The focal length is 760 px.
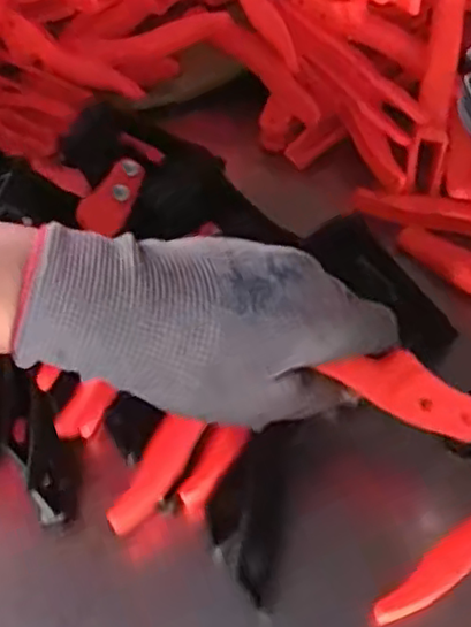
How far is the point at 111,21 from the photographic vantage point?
1.590ft

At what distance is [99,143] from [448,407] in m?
0.24

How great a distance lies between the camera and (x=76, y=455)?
0.37 m

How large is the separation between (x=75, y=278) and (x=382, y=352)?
0.13 metres

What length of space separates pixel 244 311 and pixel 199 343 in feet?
0.07

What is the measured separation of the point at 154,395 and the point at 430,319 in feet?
0.61

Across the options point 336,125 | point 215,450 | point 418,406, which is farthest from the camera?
point 336,125

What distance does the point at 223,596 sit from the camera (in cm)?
35.3

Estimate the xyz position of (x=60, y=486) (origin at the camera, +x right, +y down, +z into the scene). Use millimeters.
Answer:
(-83, 80, 370)

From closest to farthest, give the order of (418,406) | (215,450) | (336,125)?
(418,406) → (215,450) → (336,125)

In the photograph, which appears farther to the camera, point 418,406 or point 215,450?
point 215,450

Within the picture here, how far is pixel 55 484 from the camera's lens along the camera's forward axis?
14.56 inches

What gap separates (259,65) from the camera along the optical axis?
1.503ft

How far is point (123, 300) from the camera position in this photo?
10.38 inches

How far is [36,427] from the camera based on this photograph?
37.4 centimetres

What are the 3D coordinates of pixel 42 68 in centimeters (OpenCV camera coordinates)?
(-12.8, -16.2, 48.3)

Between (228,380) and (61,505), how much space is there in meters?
0.14

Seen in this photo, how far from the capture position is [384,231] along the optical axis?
0.44m

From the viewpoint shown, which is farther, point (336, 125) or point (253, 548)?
point (336, 125)

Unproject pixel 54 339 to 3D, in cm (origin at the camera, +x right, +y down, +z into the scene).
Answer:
(-6.1, 0.8, 25.6)

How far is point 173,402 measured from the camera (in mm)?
275

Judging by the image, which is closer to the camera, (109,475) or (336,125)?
(109,475)

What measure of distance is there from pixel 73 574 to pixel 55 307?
0.526 ft
